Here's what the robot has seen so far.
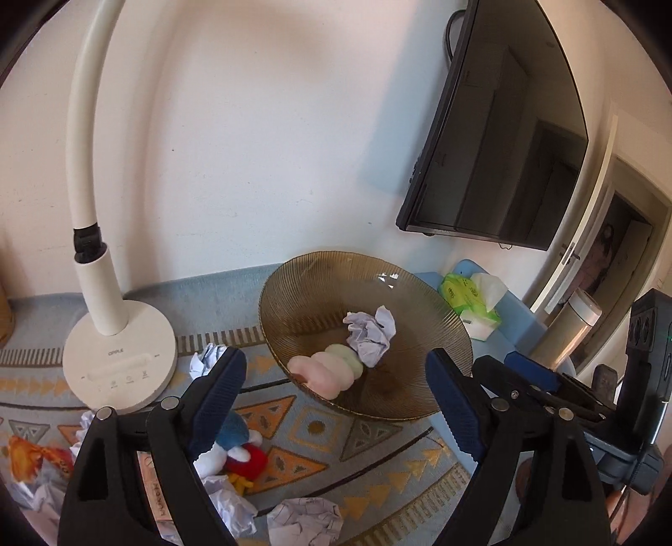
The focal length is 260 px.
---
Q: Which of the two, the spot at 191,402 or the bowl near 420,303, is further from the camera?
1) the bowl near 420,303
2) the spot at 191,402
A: 1
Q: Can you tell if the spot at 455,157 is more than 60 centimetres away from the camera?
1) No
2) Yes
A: 1
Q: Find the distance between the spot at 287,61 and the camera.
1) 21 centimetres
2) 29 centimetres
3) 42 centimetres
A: 1
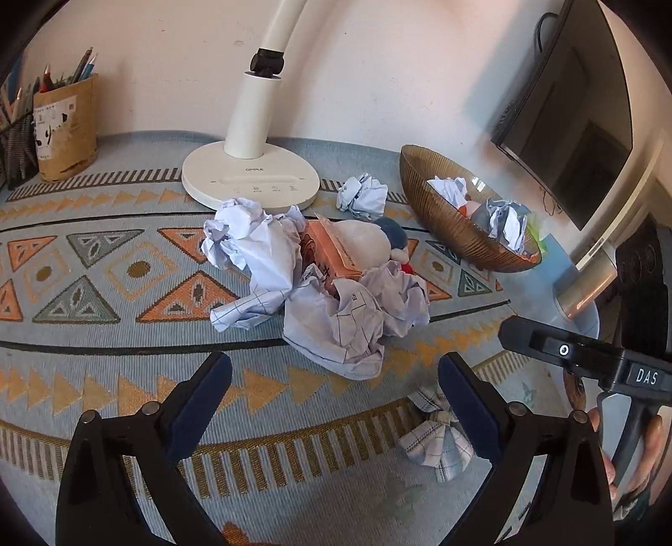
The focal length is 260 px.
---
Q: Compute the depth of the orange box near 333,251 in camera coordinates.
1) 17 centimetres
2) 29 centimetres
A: 1
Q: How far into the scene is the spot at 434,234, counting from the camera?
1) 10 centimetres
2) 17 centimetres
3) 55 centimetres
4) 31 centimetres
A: 4
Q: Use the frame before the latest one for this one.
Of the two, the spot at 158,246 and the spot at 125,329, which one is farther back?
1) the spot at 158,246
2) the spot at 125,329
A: 1
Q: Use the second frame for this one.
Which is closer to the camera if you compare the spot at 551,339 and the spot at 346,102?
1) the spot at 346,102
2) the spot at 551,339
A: 2
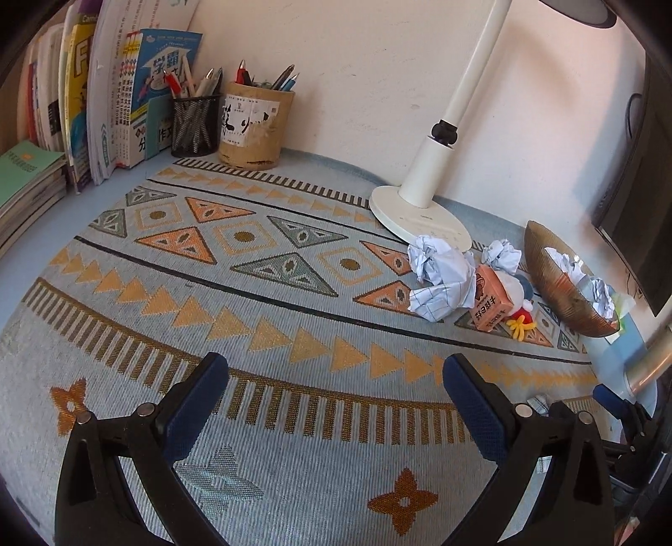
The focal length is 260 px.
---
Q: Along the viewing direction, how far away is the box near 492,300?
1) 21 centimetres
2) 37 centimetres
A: 1
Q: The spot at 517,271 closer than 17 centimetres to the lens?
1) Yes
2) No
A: 2
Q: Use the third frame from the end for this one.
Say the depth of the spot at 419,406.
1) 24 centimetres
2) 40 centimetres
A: 1
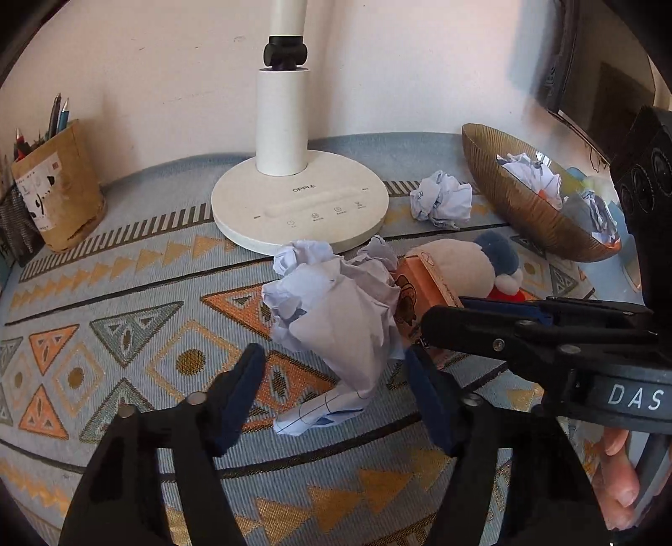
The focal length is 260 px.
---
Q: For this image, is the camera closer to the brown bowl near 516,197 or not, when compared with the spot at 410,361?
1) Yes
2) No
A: 2
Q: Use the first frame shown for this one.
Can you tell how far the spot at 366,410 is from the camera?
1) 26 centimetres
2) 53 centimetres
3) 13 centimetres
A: 1
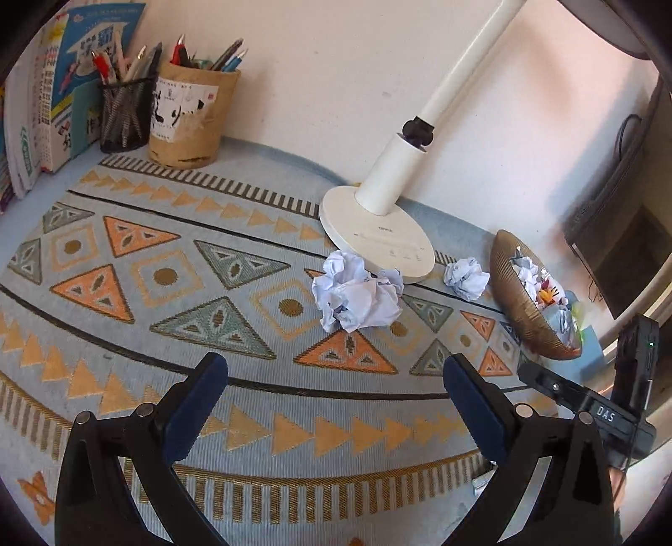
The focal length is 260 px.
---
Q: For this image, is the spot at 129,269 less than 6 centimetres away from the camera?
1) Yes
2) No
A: 2
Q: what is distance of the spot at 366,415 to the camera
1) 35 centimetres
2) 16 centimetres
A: 2
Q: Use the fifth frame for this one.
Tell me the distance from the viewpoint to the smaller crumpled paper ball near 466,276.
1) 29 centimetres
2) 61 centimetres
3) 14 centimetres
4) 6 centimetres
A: 1
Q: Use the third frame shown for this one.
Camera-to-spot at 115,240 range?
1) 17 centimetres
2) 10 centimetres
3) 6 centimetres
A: 1
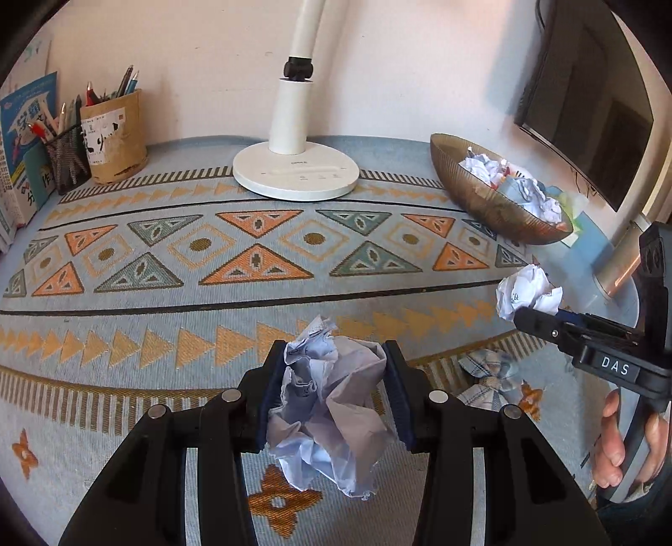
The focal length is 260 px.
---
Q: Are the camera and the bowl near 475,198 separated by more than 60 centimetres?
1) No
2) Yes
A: 1
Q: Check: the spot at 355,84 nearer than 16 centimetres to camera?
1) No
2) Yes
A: 1
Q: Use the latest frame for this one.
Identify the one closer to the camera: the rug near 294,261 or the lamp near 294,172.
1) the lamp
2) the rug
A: 2
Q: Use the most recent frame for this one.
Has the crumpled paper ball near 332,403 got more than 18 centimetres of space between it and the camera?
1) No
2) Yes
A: 1
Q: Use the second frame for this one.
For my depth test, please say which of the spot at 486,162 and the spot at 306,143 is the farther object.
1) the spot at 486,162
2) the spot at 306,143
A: 1
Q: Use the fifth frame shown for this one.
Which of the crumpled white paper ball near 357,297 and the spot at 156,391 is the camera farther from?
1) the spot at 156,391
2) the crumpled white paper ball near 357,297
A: 2
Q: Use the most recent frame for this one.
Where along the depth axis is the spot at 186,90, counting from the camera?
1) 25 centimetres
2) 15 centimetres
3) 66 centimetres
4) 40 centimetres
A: 1
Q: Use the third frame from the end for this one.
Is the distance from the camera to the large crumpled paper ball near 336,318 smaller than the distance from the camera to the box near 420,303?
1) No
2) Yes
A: 2
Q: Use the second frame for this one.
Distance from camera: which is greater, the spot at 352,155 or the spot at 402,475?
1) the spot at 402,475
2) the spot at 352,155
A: 2
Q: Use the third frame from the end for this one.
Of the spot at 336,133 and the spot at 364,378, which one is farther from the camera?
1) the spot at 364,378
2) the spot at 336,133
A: 2
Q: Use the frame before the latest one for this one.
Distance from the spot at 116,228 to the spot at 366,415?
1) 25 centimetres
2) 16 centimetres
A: 1
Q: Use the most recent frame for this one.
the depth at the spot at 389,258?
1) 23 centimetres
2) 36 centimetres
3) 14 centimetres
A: 1
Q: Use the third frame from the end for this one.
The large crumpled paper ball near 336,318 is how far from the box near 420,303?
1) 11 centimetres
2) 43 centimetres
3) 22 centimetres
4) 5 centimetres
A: 4
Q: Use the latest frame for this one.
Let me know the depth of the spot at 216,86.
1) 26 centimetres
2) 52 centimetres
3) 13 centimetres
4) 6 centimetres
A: 1
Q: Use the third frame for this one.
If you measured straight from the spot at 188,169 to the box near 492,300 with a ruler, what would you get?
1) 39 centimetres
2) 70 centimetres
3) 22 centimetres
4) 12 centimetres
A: 1
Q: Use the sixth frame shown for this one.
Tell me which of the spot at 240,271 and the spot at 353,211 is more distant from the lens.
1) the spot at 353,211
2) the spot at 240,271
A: 1
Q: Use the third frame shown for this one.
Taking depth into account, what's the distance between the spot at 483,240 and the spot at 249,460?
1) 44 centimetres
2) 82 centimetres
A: 1
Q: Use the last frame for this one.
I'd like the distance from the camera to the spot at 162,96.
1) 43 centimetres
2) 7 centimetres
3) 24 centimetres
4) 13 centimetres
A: 3
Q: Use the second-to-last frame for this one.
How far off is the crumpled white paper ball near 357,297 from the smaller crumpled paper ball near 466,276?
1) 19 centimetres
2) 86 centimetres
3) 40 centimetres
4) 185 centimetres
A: 1
